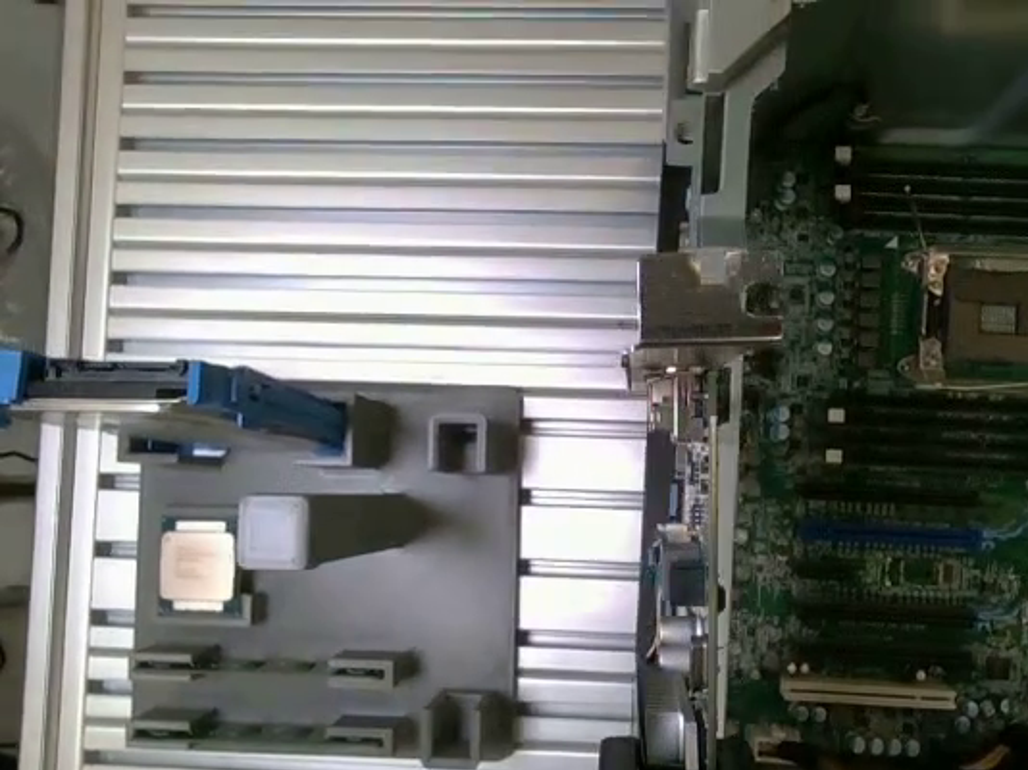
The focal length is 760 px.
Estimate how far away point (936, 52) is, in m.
0.33
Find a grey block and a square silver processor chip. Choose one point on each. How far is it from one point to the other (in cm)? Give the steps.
Grey block: at (464, 722), depth ≈ 40.1 cm
Square silver processor chip: at (199, 549), depth ≈ 41.1 cm
Offset in the image plane ≈ 17.3 cm
Depth offset = 41.1 - 40.1 = 1.0 cm
Straight-line distance = √(offset in the image plane² + depth offset²) = √(17.3² + 1.0²) = 17.3 cm
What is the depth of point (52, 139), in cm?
47.4
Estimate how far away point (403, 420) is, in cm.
42.6
